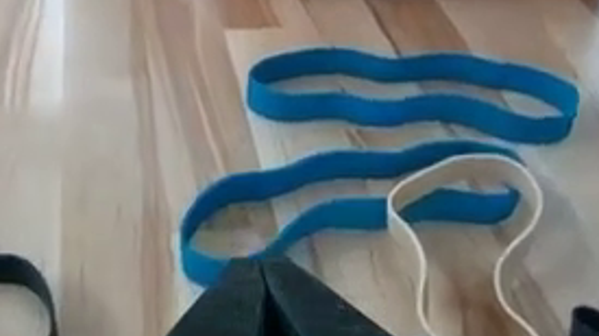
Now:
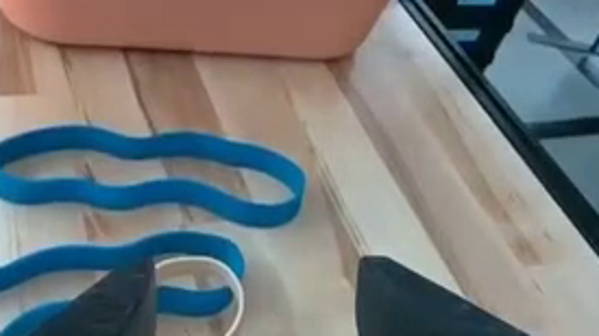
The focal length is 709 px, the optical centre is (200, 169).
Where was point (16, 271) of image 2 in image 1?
[288, 176]
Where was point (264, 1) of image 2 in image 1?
out of view
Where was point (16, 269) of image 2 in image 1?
[287, 173]
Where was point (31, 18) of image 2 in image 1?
out of view
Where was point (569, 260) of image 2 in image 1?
out of view
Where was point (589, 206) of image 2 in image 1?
out of view
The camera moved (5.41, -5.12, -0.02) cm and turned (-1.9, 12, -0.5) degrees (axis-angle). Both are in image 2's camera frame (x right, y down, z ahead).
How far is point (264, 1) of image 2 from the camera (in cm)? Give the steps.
Same point in image 1: out of view, so can't triangulate
Depth ≈ 41.1 cm
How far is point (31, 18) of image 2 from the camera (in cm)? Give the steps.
Same point in image 1: out of view, so can't triangulate
Depth ≈ 41.3 cm
